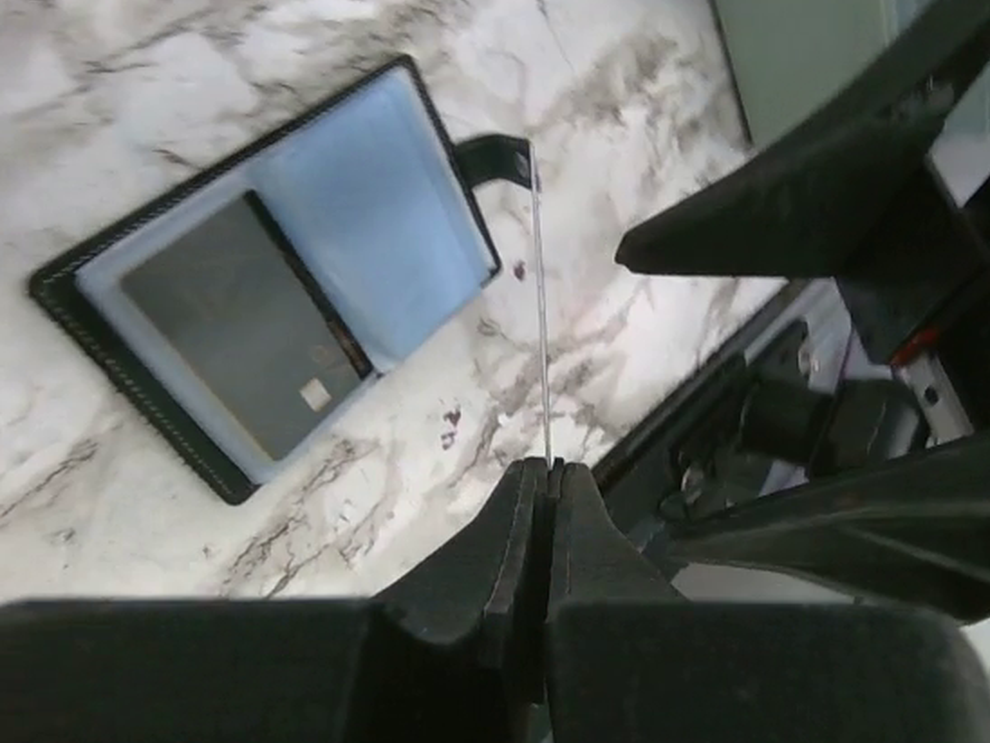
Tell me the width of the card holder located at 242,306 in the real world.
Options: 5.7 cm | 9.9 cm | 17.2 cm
9.9 cm
